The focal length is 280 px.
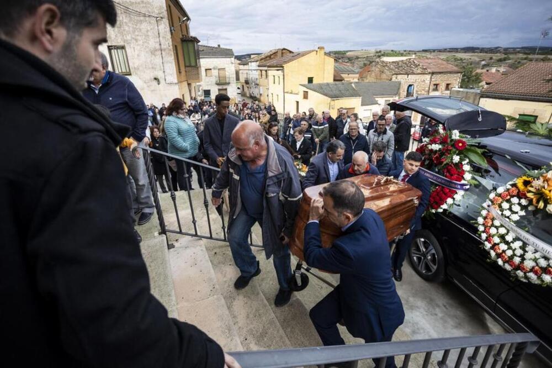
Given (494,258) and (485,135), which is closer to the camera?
(494,258)

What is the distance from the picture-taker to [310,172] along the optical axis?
14.0 feet

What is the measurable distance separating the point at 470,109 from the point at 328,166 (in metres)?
2.99

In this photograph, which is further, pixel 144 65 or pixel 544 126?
pixel 144 65

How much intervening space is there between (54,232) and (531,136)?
18.2 ft

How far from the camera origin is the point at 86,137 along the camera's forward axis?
64 centimetres

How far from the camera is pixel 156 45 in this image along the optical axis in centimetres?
1695

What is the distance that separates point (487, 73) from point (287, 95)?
34.1 m

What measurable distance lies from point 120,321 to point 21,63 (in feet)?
2.04

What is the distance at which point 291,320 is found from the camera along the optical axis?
114 inches

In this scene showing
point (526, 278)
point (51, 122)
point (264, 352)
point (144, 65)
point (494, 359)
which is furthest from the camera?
point (144, 65)

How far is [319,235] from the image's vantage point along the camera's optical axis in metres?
2.32

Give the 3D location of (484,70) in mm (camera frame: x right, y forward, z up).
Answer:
(39394, 52406, 21445)

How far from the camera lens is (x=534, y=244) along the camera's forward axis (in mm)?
2643

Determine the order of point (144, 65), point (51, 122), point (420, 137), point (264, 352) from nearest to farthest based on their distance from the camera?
point (51, 122) < point (264, 352) < point (420, 137) < point (144, 65)

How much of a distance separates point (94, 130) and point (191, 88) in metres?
29.7

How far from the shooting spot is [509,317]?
9.52 feet

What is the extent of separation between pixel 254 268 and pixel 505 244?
2655 millimetres

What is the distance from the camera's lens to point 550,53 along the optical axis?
44.3 feet

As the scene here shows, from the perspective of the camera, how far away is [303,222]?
2.71 m

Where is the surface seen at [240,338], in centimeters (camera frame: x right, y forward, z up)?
(-33, 258, -144)

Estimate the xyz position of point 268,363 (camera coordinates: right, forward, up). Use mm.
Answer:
(-30, 1099, -710)
